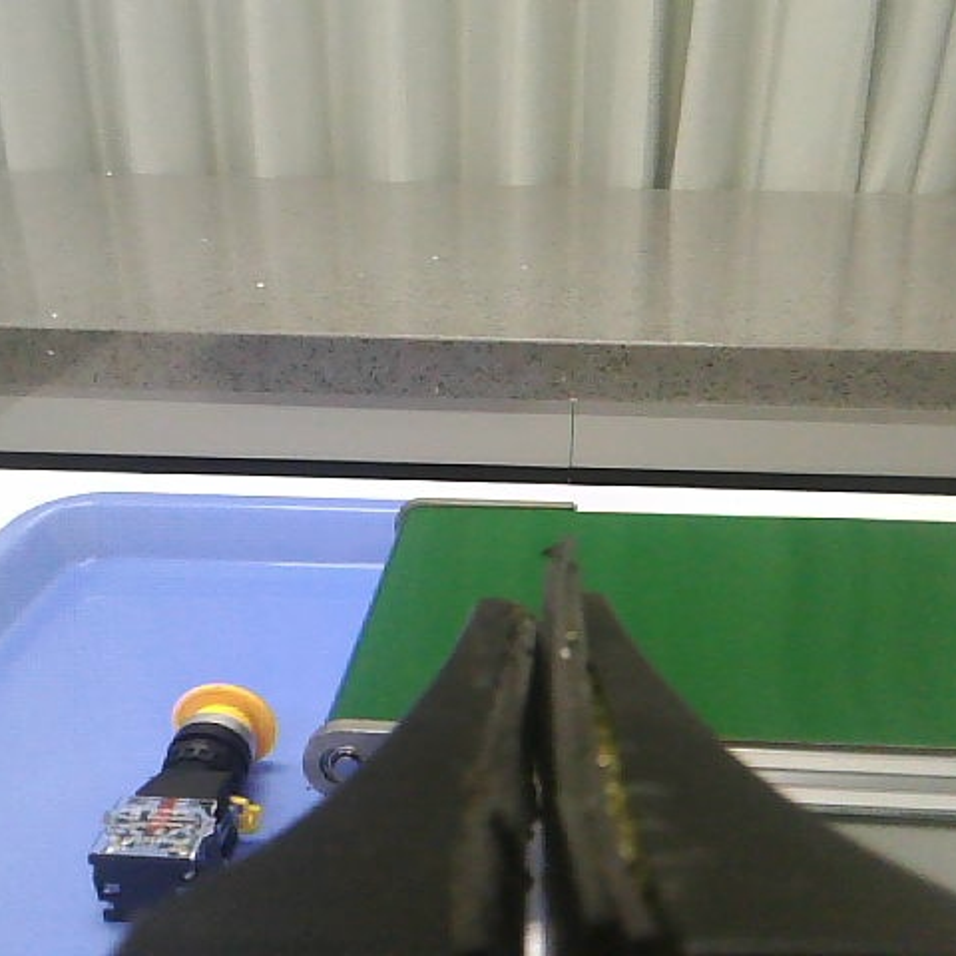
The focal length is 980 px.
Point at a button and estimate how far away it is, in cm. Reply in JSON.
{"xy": [186, 791], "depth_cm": 32.5}
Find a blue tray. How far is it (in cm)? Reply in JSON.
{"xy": [18, 596], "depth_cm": 46.8}
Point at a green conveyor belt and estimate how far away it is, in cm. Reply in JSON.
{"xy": [795, 618], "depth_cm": 36.3}
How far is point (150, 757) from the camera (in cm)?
38.2
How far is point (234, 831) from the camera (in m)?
0.337
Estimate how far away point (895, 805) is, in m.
0.307
